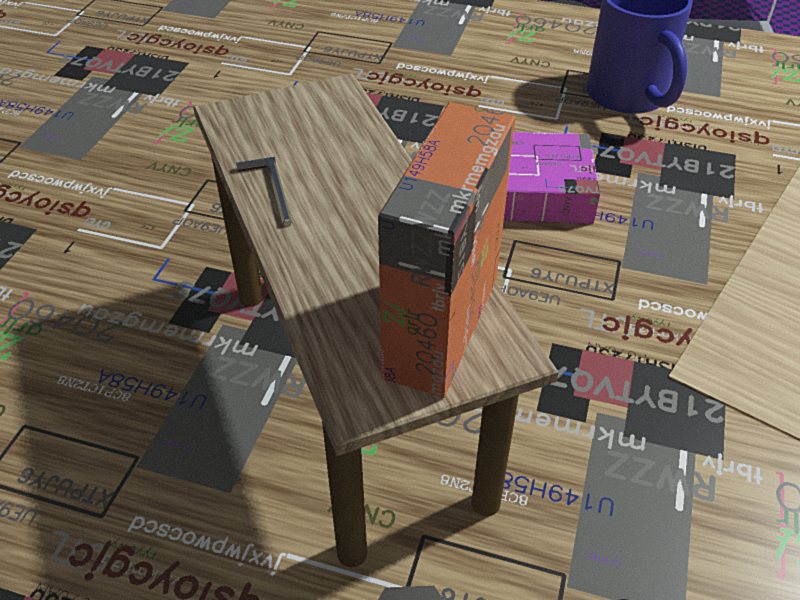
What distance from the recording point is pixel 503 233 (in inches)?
22.61

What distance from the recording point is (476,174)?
0.901ft

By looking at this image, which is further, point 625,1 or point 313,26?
point 313,26

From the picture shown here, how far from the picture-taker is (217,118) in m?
0.442

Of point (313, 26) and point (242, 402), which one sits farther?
point (313, 26)

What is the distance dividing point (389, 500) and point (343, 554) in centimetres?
4.3

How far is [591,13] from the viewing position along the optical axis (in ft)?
2.598

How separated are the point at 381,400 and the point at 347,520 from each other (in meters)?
0.086

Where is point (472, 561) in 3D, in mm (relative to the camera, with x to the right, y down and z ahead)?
(35, 127, 407)

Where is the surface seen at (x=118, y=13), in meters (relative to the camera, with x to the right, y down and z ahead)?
(-0.266, -0.270, 0.791)

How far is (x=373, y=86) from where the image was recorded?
70.3cm

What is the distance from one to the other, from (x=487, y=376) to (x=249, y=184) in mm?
159

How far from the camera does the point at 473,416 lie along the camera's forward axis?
0.467 metres

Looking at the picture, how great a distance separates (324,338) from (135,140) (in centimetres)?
38.6

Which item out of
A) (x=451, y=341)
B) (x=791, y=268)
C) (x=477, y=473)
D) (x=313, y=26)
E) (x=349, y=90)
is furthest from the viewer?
(x=313, y=26)

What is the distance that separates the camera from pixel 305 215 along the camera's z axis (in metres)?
0.388

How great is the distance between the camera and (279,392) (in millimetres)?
479

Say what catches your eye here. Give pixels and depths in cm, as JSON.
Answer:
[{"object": "hex key", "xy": [275, 183], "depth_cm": 39.8}, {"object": "mug", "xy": [639, 55], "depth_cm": 63.9}]
